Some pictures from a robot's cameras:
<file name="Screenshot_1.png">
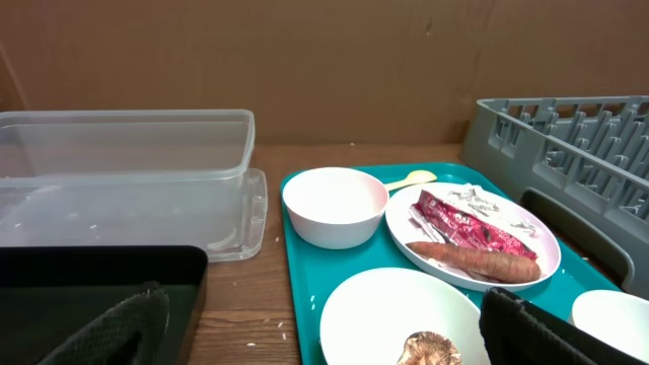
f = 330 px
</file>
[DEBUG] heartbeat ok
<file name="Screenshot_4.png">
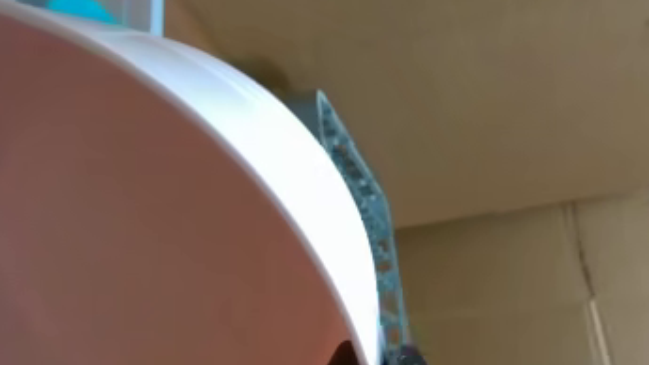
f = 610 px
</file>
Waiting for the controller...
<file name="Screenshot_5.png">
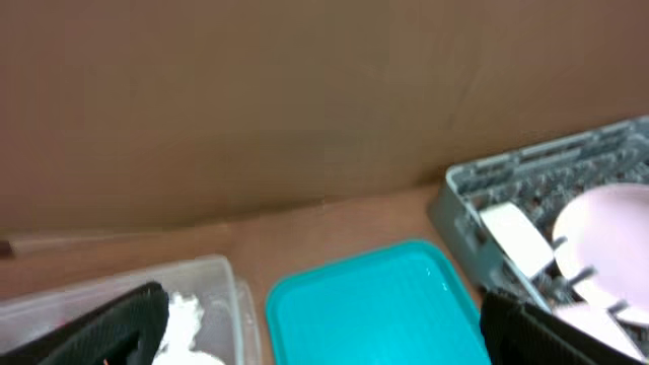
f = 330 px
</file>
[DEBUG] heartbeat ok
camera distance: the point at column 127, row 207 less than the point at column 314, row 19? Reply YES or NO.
NO.
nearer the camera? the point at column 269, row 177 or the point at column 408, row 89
point at column 408, row 89
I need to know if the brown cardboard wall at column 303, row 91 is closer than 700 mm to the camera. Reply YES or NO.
YES.
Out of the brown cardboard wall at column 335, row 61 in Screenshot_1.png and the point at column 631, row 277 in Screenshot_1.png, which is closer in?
point at column 631, row 277 in Screenshot_1.png
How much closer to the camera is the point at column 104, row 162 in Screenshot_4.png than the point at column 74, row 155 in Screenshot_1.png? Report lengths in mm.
303
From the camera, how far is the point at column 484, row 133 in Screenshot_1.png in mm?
522
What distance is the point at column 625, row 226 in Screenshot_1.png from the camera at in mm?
330
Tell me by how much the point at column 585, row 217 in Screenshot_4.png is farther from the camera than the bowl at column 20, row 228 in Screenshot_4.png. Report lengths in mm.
1089
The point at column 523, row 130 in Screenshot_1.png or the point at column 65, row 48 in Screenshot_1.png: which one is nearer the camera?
point at column 523, row 130 in Screenshot_1.png
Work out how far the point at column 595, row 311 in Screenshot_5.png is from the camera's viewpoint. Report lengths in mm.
399
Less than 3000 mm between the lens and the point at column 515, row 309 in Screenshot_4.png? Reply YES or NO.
YES.
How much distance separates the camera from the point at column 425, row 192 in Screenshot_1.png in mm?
385
